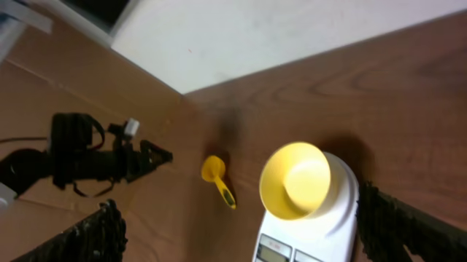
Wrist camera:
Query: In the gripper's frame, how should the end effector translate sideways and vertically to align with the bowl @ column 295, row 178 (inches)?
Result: right 4.1 in, down 6.5 in
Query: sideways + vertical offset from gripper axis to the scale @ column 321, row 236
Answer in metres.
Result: right 0.127 m, down 0.206 m
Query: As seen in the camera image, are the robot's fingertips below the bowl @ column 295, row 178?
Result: yes
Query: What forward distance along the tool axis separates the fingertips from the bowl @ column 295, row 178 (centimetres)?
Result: 25.1 cm
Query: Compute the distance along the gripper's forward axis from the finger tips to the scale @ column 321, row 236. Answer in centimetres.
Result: 17.0 cm
